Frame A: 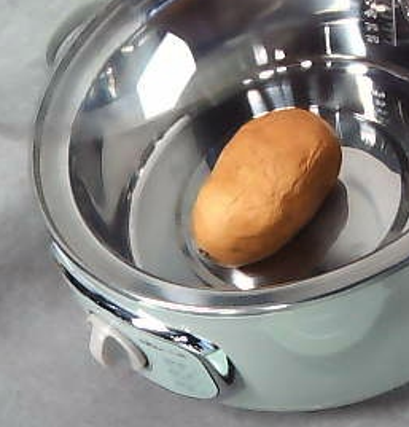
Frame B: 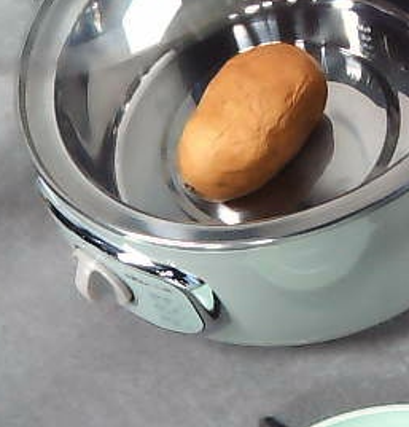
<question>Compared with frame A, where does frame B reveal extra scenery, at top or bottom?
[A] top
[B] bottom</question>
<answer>B</answer>
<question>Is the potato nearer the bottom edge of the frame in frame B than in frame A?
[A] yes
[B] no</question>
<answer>B</answer>
